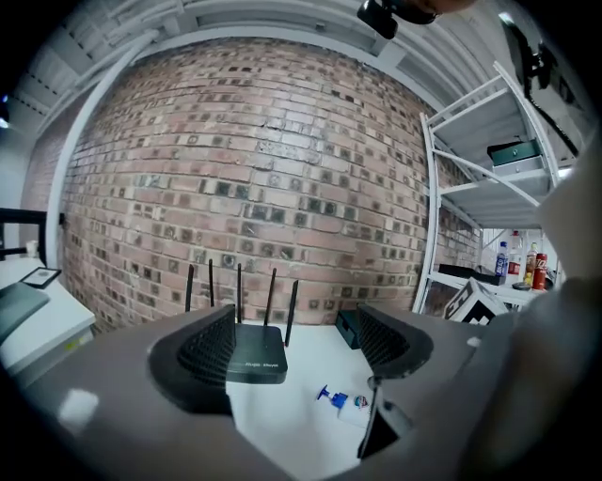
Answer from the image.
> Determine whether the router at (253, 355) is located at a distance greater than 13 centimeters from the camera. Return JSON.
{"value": true}
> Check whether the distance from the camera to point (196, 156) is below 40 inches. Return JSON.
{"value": true}
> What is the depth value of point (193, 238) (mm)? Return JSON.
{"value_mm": 420}
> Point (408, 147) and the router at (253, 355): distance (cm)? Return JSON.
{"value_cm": 108.6}
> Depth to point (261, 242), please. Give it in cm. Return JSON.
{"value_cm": 46.4}
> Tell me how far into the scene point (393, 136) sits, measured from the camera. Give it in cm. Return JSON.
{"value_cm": 56.3}
